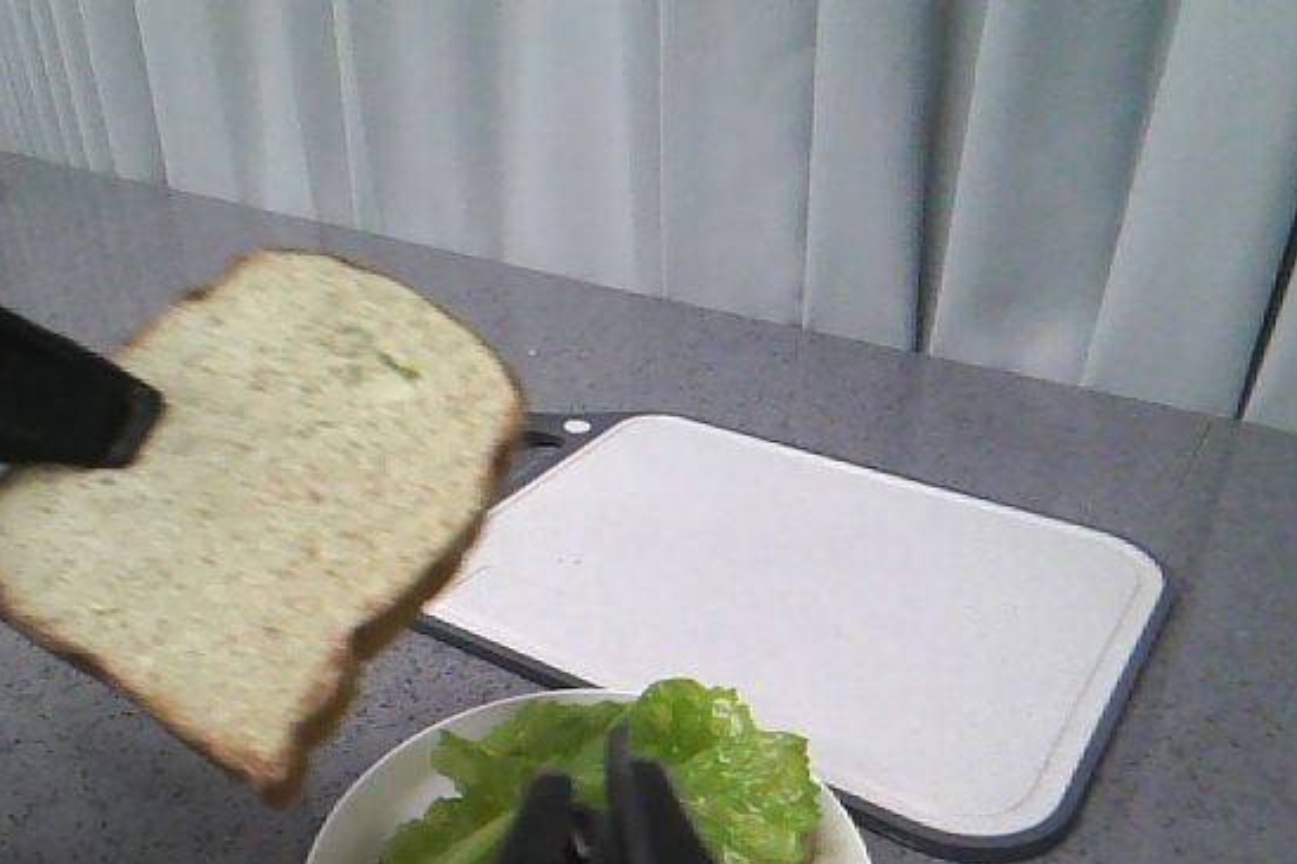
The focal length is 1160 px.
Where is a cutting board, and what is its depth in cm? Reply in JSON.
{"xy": [950, 640], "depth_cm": 50.4}
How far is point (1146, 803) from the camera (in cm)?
42.9
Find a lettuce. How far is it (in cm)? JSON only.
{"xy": [739, 775], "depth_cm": 38.5}
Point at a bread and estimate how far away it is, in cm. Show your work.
Pixel: (313, 479)
Edges: (106, 677), (388, 280)
Apparent span = √((388 − 106)² + (677 − 280)²) = 487 px
Physical span ≈ 13.2 cm
Distance from the camera = focal length × physical span / apparent span = 1160 × 13.2 / 487 = 31.4 cm
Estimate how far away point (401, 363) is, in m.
0.314
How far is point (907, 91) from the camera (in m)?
0.715
